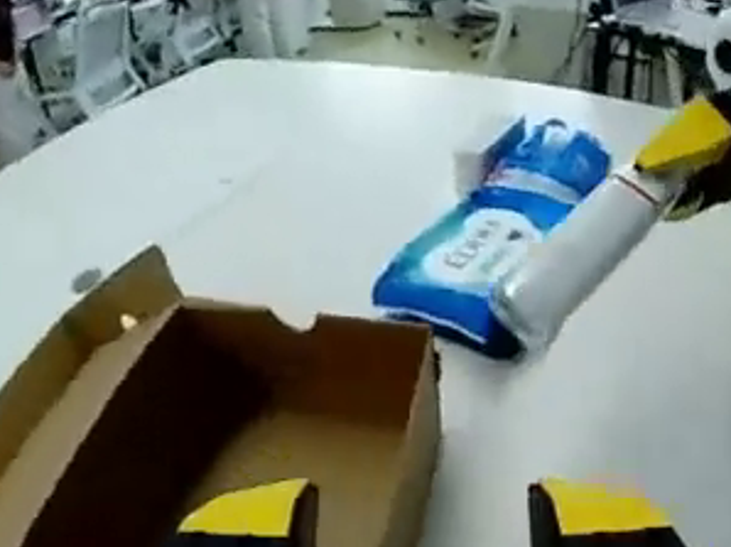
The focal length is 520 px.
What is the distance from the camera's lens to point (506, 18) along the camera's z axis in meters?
2.174

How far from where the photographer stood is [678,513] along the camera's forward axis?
0.757 ft

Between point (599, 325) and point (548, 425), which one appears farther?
point (599, 325)

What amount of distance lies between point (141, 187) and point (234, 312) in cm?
44.8

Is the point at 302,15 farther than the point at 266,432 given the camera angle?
Yes

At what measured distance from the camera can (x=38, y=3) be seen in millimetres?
2555

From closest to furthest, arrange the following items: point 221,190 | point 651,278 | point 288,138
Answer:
point 651,278
point 221,190
point 288,138

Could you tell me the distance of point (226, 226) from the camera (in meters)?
0.531

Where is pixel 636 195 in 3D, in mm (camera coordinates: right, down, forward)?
(117, -34, 201)

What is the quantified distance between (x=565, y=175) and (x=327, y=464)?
12.65 inches

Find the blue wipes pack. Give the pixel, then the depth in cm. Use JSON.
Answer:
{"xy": [484, 251], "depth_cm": 38.7}

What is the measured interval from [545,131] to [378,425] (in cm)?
34.3

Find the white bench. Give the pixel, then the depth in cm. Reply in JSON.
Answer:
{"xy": [263, 177], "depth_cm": 61.1}

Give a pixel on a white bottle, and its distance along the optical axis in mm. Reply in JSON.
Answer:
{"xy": [580, 256], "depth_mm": 198}

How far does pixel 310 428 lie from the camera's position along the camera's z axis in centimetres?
31.9

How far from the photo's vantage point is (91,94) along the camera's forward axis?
223.9 centimetres

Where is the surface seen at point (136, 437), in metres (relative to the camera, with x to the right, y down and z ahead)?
(-0.130, 0.091, 0.261)

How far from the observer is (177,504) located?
283 millimetres

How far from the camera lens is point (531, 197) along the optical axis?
43.3 centimetres

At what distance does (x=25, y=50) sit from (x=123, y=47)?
3.405 feet

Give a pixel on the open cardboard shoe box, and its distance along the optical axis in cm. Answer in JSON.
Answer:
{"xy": [177, 496], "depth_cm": 28.7}
